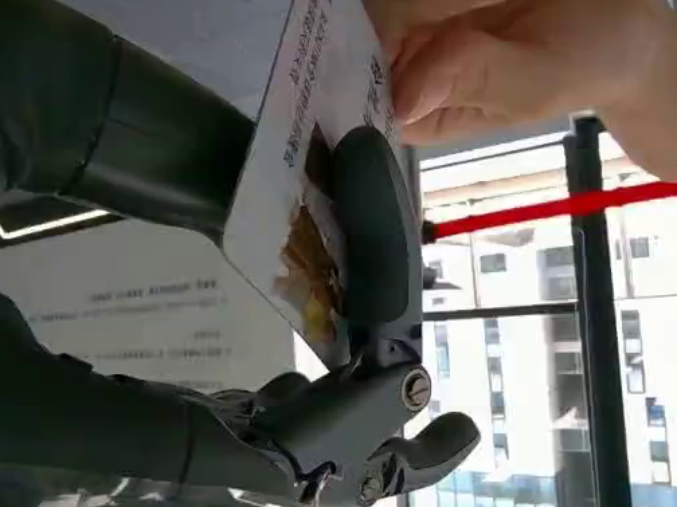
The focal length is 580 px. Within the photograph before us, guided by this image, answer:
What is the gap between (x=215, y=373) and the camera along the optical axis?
340.4 centimetres

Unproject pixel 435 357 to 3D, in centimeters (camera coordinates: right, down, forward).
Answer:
(66.6, 71.0, 389.1)

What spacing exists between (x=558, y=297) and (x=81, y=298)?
10.400 ft

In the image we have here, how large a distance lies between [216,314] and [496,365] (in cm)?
178.1

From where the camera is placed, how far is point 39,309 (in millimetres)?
4319

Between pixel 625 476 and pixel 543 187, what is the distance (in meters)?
1.752

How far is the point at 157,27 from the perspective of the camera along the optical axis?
2.189 m

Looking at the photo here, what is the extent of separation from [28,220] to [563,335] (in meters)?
3.858

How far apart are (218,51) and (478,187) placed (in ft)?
6.588

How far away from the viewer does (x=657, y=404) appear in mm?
3018

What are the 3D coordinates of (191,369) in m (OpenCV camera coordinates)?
(-0.871, 0.698, 3.499)

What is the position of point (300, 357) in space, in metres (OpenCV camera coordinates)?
(-0.200, 0.563, 3.123)

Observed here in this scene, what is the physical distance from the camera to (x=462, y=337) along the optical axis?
3803 mm

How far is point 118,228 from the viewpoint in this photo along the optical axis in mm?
3928

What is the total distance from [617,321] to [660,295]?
10.46 inches

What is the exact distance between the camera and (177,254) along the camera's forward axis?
363.1 centimetres

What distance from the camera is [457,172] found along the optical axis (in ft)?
12.728

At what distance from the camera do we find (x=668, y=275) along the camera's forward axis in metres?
3.069
